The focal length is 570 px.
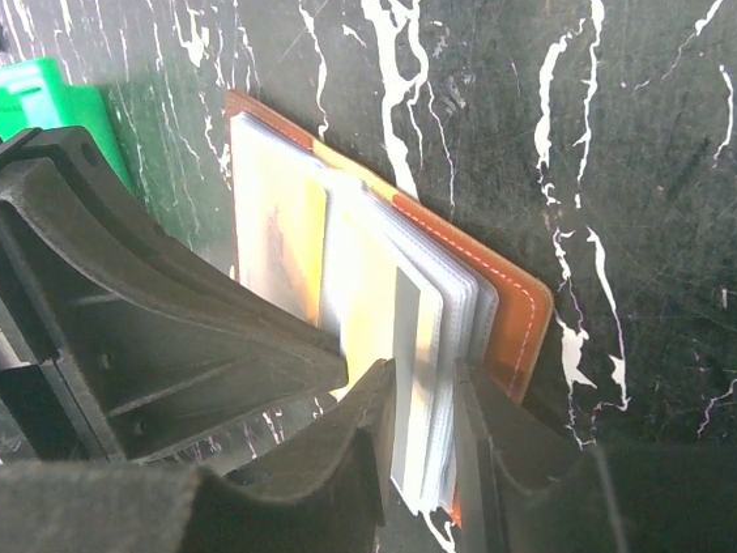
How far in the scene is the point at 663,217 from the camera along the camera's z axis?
0.107 m

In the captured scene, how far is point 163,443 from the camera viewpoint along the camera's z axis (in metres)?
0.185

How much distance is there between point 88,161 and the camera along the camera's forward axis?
0.182m

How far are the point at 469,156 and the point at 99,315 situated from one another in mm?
113

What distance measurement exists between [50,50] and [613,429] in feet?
1.556

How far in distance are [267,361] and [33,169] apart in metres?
0.084

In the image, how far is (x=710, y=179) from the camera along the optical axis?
0.098 meters

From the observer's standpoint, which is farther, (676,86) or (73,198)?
(73,198)

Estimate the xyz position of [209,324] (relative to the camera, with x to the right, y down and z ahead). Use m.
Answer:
(-0.047, 0.015, 0.176)

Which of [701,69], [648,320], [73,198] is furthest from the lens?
[73,198]

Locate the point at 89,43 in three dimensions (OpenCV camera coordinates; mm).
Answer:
(-168, -141, 367)

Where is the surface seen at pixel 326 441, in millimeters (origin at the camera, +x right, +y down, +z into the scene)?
(-6, 26, 89)

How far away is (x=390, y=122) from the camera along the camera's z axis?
166 mm

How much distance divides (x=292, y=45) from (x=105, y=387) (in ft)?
0.402

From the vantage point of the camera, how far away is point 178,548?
3.7 cm

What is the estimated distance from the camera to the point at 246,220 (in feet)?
0.771

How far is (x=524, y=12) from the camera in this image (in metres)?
0.120

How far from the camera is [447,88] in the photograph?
0.144 metres

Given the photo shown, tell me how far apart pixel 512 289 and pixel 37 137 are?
5.69 inches

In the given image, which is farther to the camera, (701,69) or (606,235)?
(606,235)

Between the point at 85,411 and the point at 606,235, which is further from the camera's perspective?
the point at 85,411

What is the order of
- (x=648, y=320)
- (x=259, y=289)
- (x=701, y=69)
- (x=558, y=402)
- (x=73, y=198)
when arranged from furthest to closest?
(x=259, y=289) → (x=73, y=198) → (x=558, y=402) → (x=648, y=320) → (x=701, y=69)

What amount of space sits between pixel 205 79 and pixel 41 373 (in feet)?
0.466
